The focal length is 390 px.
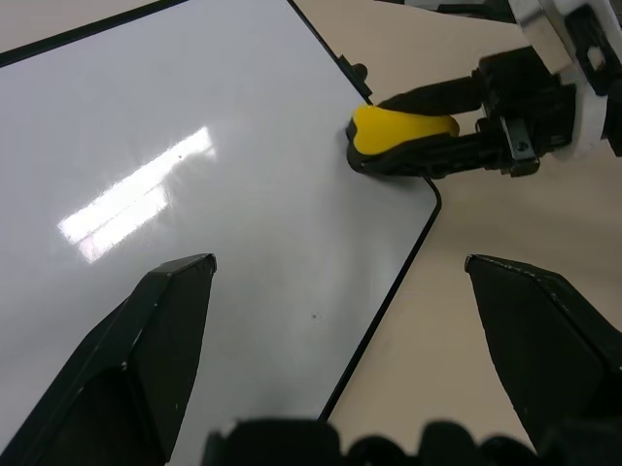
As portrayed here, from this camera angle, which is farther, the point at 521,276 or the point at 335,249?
the point at 335,249

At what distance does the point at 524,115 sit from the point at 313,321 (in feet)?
0.51

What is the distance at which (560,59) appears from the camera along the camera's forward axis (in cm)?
17.5

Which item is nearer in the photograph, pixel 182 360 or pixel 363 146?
pixel 182 360

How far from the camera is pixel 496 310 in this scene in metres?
0.09

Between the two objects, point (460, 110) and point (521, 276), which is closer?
point (521, 276)

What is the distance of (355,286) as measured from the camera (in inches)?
8.58

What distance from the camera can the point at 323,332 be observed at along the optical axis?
198mm

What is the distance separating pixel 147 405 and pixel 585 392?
7.2cm

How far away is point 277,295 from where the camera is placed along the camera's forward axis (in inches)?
7.48

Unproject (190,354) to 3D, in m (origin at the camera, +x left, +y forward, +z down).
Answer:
(0.026, 0.082, 0.026)

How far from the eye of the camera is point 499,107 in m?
0.20

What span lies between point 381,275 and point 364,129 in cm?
8.6

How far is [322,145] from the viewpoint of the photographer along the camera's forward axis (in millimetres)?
232

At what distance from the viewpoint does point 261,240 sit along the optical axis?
0.19 m

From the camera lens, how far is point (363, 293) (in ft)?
0.72

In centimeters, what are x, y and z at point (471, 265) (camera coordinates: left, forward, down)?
(-4.4, 10.4, 0.8)

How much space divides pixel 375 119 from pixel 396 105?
0.055 ft

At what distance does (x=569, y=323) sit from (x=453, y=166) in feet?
0.56

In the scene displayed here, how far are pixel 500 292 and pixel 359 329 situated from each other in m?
0.13

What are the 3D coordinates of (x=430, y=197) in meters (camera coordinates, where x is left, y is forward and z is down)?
(-0.084, 0.270, -0.026)
